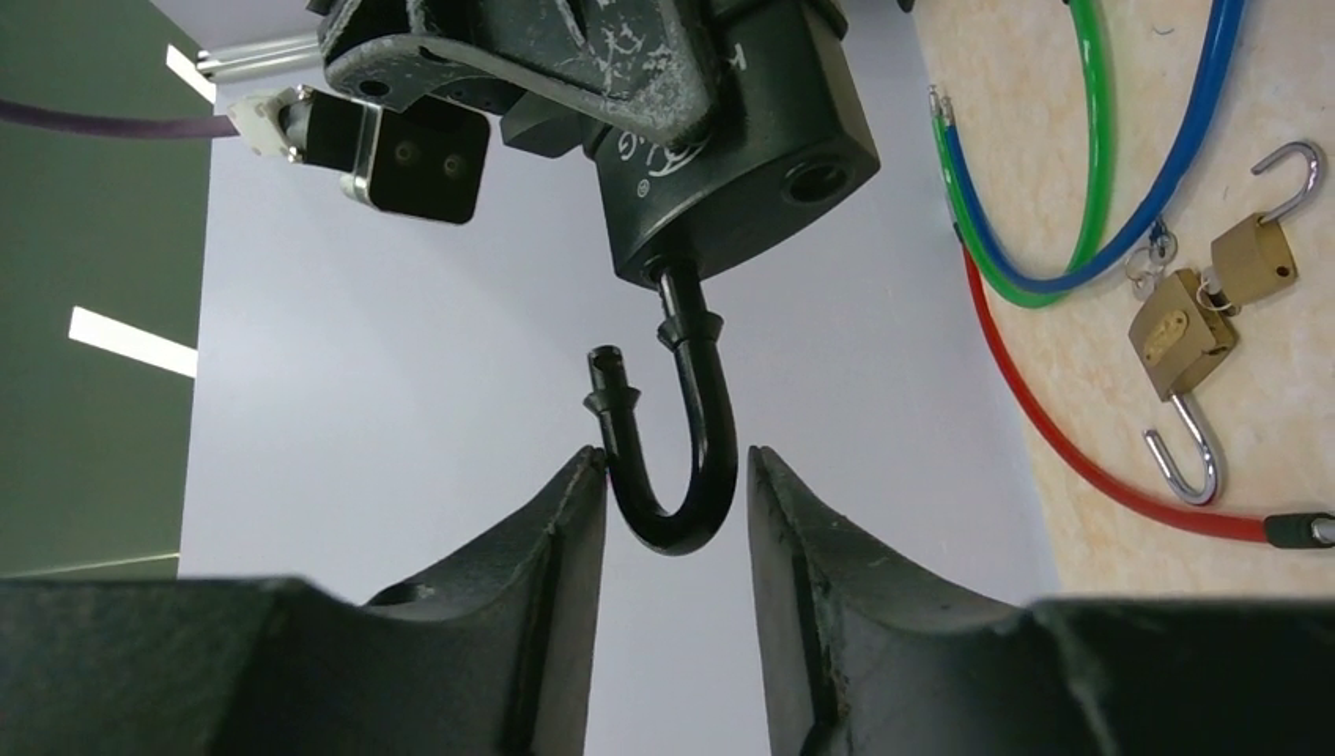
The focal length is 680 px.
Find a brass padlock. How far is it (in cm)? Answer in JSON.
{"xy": [1184, 337], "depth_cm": 37.3}
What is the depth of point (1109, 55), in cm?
42.9
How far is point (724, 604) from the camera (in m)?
0.688
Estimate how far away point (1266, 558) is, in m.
0.357
